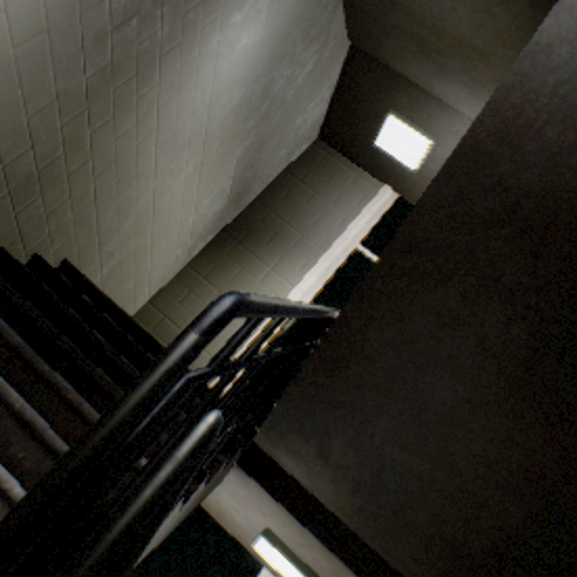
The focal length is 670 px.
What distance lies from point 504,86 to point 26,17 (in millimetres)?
1861

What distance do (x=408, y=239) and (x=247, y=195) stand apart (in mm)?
3560

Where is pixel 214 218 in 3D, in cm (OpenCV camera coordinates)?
(-67, -66, 595)

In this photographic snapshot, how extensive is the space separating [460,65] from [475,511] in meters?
2.93

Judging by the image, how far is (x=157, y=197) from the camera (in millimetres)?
4543

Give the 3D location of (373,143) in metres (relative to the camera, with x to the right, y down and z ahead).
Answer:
(0.85, -1.49, 6.64)

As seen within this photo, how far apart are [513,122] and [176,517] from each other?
2025mm

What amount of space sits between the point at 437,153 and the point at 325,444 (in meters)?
3.53

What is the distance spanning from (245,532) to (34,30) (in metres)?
3.69

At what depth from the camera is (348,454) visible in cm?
355

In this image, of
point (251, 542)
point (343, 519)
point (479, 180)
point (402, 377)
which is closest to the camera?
point (479, 180)

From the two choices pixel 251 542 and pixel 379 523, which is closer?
pixel 379 523

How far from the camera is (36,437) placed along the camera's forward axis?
2.13 meters

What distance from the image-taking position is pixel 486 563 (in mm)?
3430

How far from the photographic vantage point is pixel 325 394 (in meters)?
3.48

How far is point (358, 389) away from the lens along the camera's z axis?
338 cm

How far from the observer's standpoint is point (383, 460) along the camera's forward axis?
3.47m

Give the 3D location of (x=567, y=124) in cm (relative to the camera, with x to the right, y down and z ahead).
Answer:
(106, -64, 253)

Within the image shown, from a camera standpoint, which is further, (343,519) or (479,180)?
(343,519)

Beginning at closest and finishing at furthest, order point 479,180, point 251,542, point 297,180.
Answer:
1. point 479,180
2. point 251,542
3. point 297,180

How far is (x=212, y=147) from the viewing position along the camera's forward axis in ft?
15.6

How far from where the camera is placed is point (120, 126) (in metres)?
3.45
